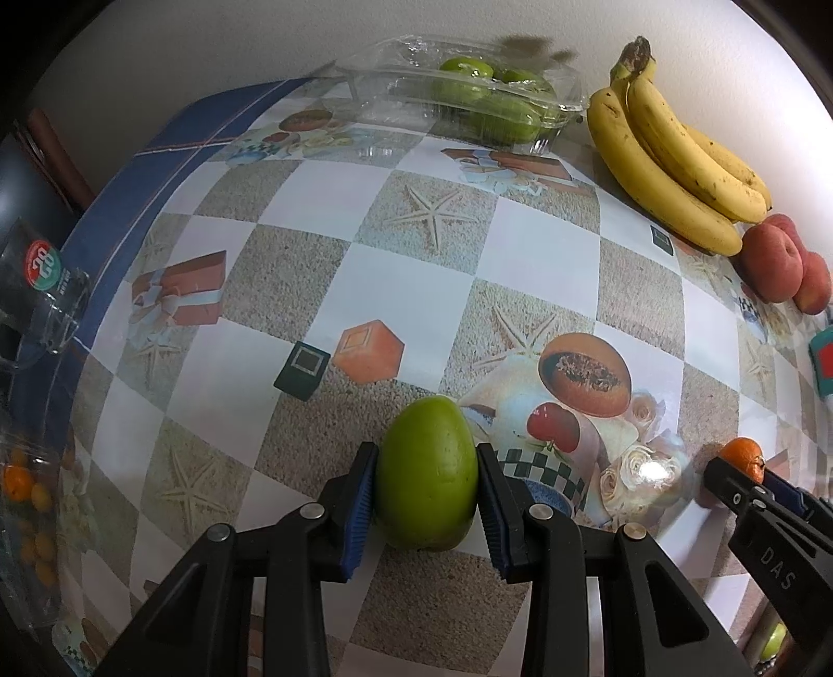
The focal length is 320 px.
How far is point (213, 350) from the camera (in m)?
0.142
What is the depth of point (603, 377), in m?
0.139
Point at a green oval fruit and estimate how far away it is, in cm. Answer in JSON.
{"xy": [426, 468], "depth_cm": 9.0}
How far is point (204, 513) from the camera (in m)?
0.117
